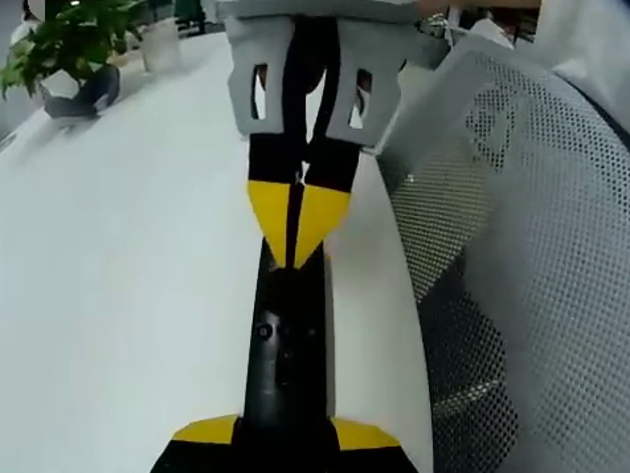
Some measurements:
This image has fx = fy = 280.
I want to know how far the white table at column 76, row 322 is from the camera. Report lengths in m. Leave out the unit.
0.136
Give me the depth of the slim black remote at column 285, row 349. Report lengths in m. Leave out the unit.
0.139
From the camera, how far is the point at column 84, row 243, in m? Leave out the unit.
0.181
